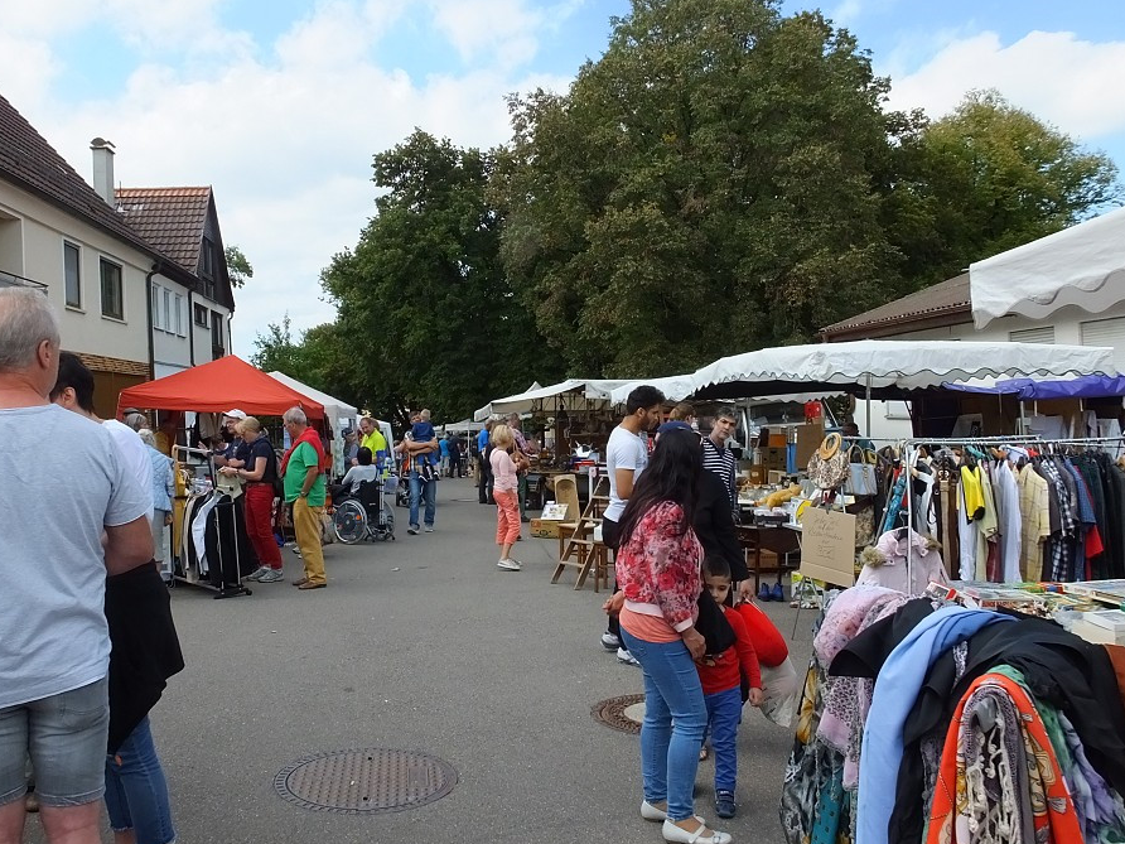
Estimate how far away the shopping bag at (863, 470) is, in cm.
636.3
